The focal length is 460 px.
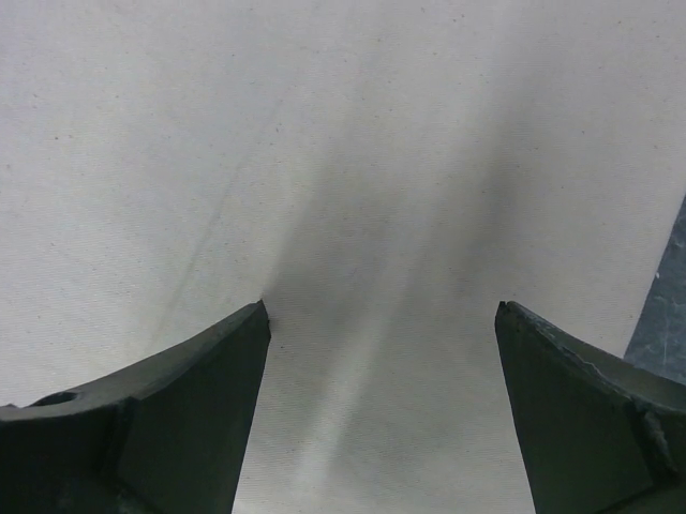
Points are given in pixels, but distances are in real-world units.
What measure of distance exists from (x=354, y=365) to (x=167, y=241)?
73 millimetres

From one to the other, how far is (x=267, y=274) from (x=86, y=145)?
6.9cm

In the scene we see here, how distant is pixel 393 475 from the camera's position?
158 millimetres

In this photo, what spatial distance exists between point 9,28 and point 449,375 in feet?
0.580

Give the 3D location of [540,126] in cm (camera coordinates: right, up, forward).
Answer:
(6.8, 4.5, 15.4)

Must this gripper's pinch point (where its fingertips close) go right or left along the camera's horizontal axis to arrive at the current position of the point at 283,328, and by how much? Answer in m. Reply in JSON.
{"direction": "left", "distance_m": 0.032}

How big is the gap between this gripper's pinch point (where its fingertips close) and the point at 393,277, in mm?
13

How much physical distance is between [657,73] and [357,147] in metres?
0.111

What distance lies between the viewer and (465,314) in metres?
0.156

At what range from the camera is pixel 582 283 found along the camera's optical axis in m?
0.156

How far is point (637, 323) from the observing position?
0.159m

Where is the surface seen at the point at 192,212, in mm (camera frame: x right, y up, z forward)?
(-48, 14, 153)

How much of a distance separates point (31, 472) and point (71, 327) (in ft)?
0.357

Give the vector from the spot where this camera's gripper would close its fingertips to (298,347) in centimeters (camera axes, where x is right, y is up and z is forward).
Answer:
(-2.7, -1.3, 0.7)

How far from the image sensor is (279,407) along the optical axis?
15.6 cm

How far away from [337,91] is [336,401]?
103 mm

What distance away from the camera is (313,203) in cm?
15.4

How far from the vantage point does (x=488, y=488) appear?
0.519ft

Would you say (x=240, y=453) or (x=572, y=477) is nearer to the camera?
(x=572, y=477)

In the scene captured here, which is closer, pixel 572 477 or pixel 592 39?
pixel 572 477

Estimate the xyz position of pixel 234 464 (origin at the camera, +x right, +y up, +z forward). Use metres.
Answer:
(-0.027, -0.052, 0.119)

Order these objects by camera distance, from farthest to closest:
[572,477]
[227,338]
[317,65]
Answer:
[317,65]
[227,338]
[572,477]

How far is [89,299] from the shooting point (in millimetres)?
154

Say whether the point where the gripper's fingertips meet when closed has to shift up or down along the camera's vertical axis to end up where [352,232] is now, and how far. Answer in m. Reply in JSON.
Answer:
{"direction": "up", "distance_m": 0.025}

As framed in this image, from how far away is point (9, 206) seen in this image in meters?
0.152

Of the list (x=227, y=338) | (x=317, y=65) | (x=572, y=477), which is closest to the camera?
(x=572, y=477)

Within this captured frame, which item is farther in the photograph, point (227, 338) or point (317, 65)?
point (317, 65)
